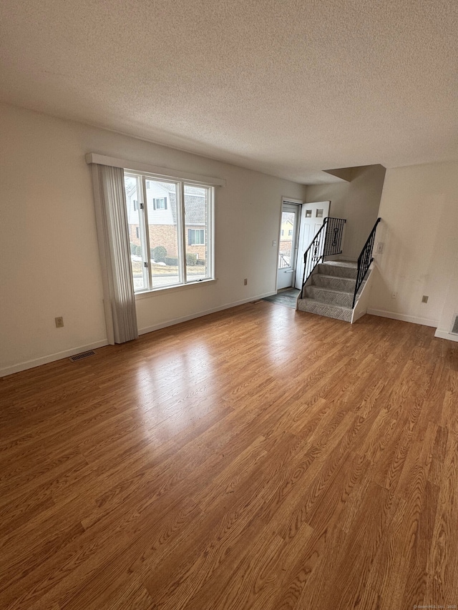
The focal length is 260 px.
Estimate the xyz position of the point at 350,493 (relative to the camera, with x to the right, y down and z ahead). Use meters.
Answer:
(0.73, 1.13, 1.59)

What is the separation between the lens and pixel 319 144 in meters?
3.33

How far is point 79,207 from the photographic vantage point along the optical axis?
2.99m

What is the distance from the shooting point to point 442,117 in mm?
2441

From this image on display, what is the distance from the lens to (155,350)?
134 inches

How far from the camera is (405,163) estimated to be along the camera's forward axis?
13.7ft

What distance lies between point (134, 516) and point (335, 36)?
285cm

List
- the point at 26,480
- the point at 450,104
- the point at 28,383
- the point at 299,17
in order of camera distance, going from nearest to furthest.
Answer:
the point at 299,17
the point at 26,480
the point at 450,104
the point at 28,383

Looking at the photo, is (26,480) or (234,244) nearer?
(26,480)

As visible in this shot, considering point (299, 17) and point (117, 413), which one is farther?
point (117, 413)

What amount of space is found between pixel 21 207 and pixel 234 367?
270 cm

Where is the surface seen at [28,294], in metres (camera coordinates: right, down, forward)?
(-2.08, -0.11, 2.76)

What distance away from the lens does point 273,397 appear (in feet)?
8.13

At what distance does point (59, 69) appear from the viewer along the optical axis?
1832 millimetres

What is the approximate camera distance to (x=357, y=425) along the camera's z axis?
7.09 feet

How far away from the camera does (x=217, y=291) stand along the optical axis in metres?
4.90

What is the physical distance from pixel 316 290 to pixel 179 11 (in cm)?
441

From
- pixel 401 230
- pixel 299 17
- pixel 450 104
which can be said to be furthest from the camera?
pixel 401 230

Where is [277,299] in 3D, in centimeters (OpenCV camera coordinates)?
(109, -13, 596)

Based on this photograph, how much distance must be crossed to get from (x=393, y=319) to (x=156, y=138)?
4.77m

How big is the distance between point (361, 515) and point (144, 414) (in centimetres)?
166

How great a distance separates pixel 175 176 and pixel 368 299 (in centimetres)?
398
